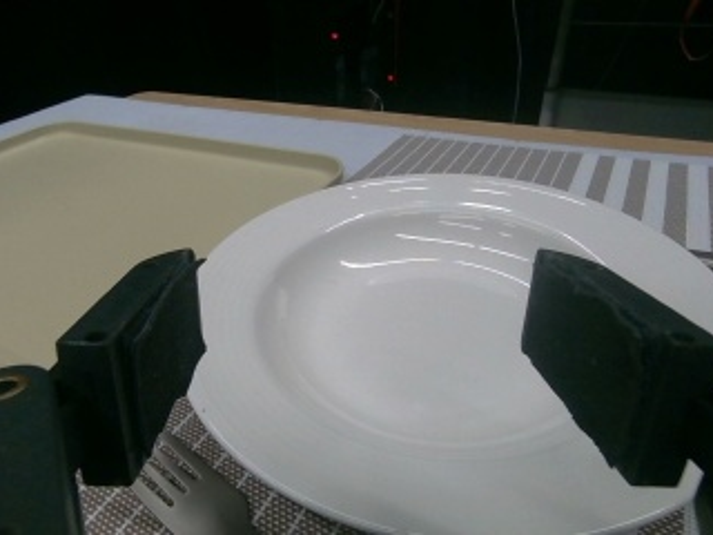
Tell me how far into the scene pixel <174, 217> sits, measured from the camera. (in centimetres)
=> 33.4 cm.
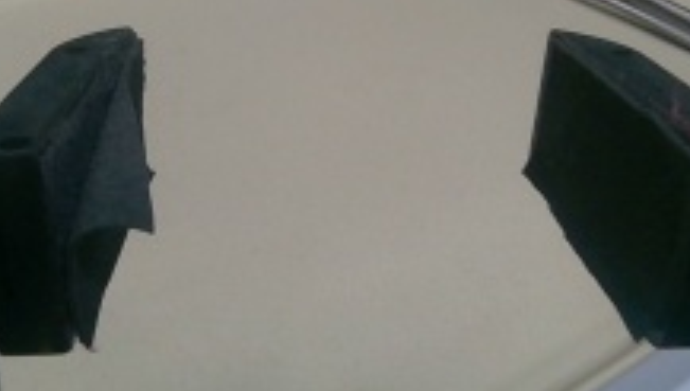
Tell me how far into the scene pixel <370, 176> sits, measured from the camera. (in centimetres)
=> 24.2 cm.
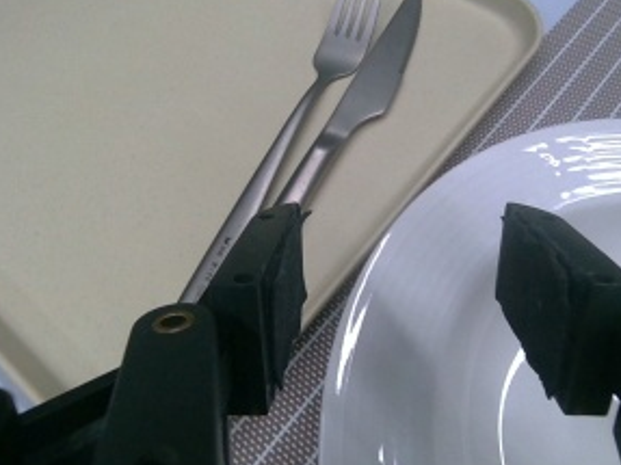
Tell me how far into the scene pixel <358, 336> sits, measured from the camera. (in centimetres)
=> 13.0 cm.
